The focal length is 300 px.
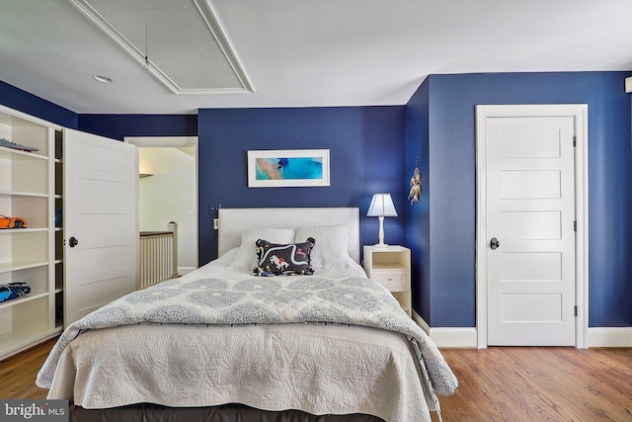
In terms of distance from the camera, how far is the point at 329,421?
1.33 m

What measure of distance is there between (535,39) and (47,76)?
4.02 m

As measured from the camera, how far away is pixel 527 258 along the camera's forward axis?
103 inches

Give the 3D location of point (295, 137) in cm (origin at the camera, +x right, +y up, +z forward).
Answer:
(-24, 85, 349)

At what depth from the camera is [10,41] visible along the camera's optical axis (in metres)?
2.13

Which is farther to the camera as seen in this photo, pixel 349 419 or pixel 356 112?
pixel 356 112

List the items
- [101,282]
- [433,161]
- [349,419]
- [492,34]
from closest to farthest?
[349,419] → [492,34] → [433,161] → [101,282]

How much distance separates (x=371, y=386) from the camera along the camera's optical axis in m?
1.32

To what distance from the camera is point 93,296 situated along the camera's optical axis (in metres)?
3.12

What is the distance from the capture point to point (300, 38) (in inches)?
83.5

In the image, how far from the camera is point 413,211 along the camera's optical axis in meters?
3.19

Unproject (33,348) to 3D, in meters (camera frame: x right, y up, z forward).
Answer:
(-2.48, -1.20, 2.63)

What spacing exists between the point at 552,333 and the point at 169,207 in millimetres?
6369

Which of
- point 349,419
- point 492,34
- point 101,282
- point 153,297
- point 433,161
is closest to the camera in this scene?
point 349,419

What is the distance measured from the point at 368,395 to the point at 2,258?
3.41 meters

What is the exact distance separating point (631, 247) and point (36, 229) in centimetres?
523

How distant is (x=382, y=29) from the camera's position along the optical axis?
2.03m

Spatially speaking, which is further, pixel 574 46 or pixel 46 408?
pixel 574 46

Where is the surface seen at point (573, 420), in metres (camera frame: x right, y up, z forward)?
(1.45, -1.18, 1.69)

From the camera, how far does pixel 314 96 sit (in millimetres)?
3182

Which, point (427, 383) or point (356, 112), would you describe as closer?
point (427, 383)

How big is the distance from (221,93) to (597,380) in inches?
153

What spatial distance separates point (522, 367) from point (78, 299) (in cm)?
402
